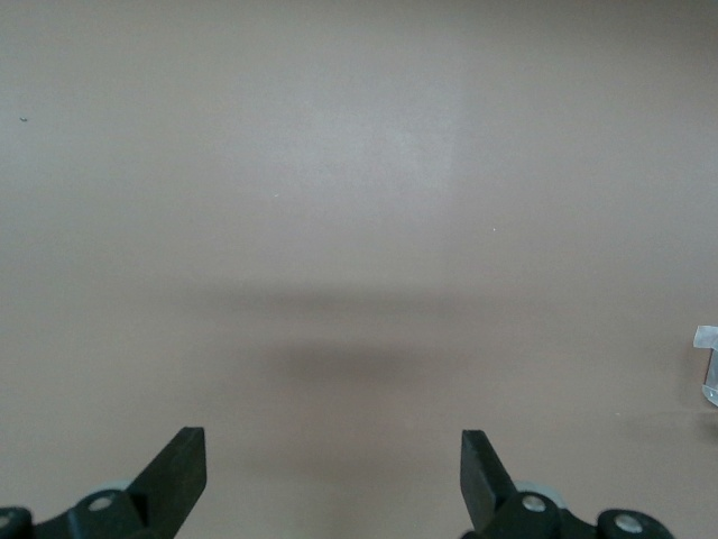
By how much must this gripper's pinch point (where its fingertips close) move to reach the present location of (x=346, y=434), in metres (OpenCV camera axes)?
(-0.012, 0.156, 0.429)

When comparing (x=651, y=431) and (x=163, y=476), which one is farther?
(x=651, y=431)

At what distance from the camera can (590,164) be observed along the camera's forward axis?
0.540 m

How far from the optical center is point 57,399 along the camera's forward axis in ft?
1.902

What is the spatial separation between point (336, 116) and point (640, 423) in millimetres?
581

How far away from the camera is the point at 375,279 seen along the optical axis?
560 millimetres

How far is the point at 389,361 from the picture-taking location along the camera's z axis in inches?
22.73

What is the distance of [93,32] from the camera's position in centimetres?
50.7

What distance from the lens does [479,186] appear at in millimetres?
543

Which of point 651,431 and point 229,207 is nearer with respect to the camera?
point 229,207

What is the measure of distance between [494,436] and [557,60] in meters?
0.489

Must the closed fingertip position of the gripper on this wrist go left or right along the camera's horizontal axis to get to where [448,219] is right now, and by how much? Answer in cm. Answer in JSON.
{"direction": "right", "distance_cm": 11.8}

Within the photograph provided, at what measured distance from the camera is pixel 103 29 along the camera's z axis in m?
0.507

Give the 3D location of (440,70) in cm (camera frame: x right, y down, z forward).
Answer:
(9.3, -24.5, 51.9)

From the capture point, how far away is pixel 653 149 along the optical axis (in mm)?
538

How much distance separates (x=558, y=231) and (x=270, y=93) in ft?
1.301

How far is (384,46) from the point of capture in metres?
0.514

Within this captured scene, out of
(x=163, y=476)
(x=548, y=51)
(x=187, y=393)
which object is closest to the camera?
(x=163, y=476)

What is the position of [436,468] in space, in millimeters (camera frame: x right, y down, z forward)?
(104, 270, 602)

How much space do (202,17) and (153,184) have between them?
20.6 centimetres

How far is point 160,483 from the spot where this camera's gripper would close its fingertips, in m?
0.064

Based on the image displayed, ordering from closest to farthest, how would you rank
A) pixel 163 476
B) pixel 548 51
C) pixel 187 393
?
pixel 163 476, pixel 548 51, pixel 187 393

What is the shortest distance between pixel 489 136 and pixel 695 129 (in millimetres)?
256

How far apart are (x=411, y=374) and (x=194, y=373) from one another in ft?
0.946

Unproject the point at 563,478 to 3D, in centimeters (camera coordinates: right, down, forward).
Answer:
(28.4, 28.8, 60.8)

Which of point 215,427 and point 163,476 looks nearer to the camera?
point 163,476

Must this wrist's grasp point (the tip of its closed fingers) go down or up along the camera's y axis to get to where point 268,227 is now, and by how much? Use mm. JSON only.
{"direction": "up", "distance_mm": 121}
